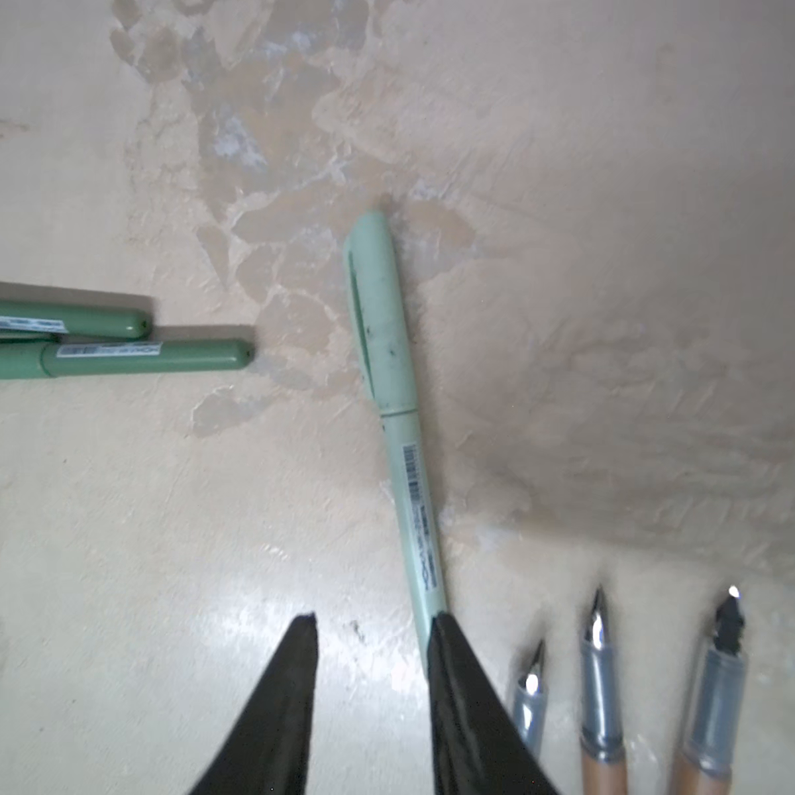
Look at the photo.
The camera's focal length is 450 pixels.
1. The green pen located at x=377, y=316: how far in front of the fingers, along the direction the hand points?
6.9 centimetres
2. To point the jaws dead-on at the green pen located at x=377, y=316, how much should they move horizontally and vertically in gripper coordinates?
0.3 centimetres right; 4.5 centimetres up
